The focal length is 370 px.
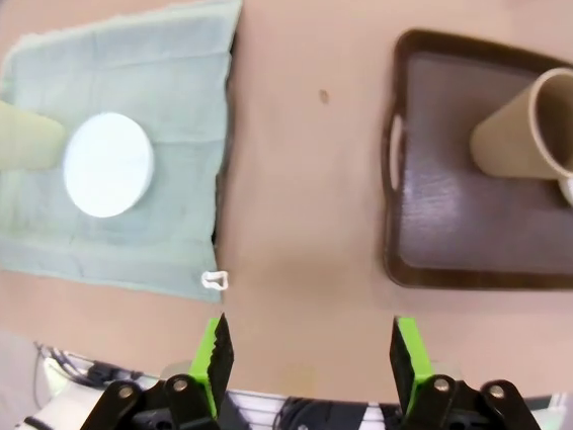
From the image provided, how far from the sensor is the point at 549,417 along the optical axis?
0.50m

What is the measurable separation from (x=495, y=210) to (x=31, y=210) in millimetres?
601

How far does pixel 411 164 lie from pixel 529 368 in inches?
12.36

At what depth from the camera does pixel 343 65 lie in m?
0.39

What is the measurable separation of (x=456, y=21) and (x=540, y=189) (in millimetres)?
225

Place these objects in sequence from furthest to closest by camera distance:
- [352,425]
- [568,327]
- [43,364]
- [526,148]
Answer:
[43,364], [352,425], [568,327], [526,148]

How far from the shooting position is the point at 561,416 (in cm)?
50.2

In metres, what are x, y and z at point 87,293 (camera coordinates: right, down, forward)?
(-0.269, 0.104, 0.440)

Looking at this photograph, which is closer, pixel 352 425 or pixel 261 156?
pixel 261 156

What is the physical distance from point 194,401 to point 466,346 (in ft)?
1.29

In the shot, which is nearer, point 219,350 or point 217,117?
point 219,350

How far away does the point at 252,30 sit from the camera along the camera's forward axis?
0.40m

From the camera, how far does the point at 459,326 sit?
0.39 m

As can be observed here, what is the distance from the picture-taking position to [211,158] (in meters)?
0.40

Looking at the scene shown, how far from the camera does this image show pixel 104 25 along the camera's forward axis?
0.39m

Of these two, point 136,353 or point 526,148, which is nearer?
point 526,148

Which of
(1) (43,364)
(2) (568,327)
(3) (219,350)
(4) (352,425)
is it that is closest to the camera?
(3) (219,350)

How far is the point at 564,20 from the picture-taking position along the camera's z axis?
0.35 metres

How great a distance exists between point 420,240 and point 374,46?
0.23 metres

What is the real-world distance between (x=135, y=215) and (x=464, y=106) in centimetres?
40.0

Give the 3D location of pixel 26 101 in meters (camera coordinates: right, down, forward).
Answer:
(-0.386, -0.170, 0.432)

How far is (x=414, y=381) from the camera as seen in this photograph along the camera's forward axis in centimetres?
10.2

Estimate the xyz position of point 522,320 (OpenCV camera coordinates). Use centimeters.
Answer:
(29.2, 12.9, 37.7)
